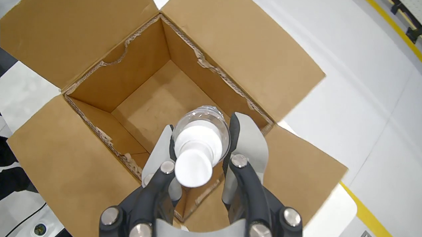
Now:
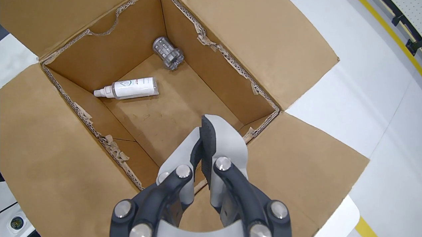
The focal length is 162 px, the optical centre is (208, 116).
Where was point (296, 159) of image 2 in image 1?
[286, 168]
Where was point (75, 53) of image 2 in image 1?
[91, 82]
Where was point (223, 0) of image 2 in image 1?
[218, 27]
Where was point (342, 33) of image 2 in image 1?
[341, 27]
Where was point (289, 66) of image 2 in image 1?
[280, 84]
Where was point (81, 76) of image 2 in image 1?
[96, 99]
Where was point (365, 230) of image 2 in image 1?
[369, 220]
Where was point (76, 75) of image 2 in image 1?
[92, 98]
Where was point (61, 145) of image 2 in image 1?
[89, 165]
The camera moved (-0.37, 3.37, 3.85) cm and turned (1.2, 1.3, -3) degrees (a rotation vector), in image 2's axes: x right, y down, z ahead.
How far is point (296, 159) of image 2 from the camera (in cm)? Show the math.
Match in image 1: (286, 168)
Lens distortion: small
Corrected for the turn = (286, 168) rotated by (-1.2, -1.3, 3) degrees = (279, 175)
Parallax in x = 279 - 296 = -17 px
Pixels from centre = 279 - 208 = 71 px
Depth = (focal length * move right - pixels from centre * move ahead) / parallax = (162 * (-0.37) - 71 * 3.85) / (-17) = (-59.94 - 273.35) / (-17) = -333.29 / (-17) = 19.6 cm
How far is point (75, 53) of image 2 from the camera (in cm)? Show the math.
Match in image 1: (91, 82)
Lens distortion: too large to triangulate
Depth ≈ 25.8 cm
